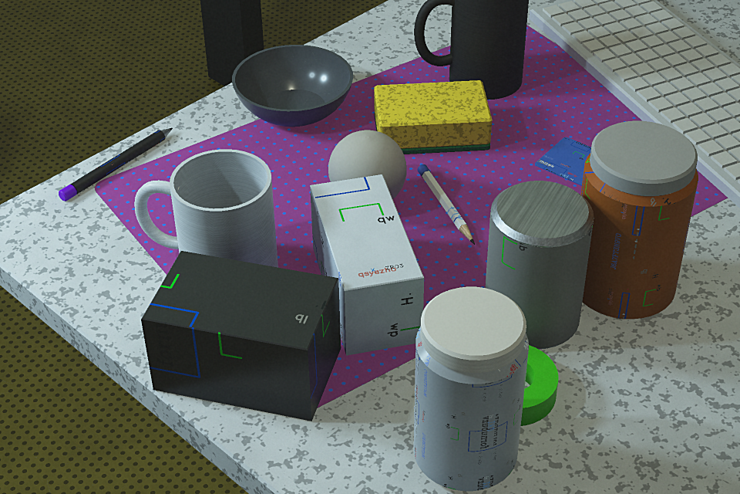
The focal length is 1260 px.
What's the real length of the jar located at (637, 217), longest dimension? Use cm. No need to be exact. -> close to 15 centimetres
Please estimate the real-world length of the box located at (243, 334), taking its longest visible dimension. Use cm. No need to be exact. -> I'd say 15 centimetres.
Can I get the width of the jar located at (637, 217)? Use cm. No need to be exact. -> I'd put it at 7 centimetres.
